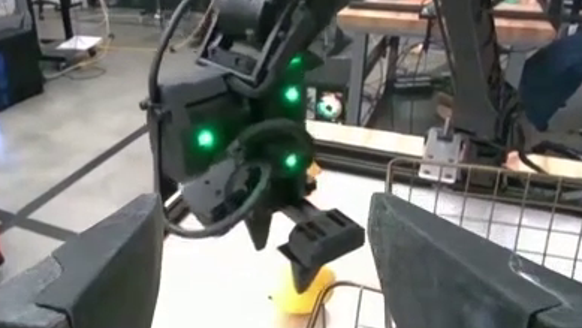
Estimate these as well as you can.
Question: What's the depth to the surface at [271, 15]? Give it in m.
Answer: 0.344

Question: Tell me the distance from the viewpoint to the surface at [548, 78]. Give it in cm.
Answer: 225.9

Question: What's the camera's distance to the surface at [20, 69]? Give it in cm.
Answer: 326.6

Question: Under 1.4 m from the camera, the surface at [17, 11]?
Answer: nope

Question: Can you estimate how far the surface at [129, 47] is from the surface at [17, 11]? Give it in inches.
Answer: 58.6

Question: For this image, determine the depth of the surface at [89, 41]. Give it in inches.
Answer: 170.8

